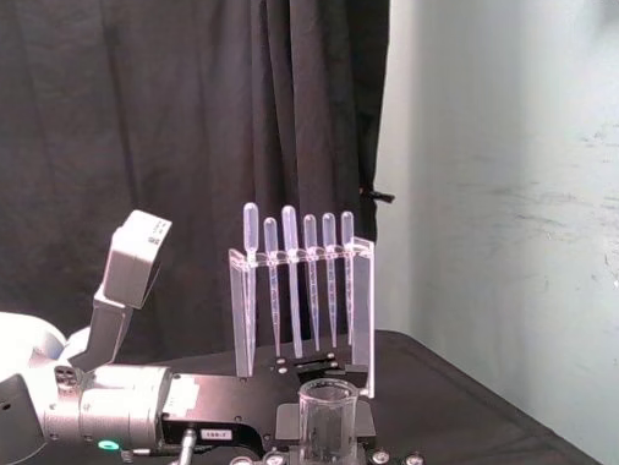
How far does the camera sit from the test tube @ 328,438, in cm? 14.2 centimetres.
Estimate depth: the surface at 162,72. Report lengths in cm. About 114.7 centimetres from the camera.
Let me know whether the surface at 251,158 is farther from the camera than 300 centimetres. No.
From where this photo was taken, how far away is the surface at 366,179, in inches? I'd estimate 48.3 inches.
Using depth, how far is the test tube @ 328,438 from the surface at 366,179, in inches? Around 43.7 inches.
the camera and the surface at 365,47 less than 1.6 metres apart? Yes.
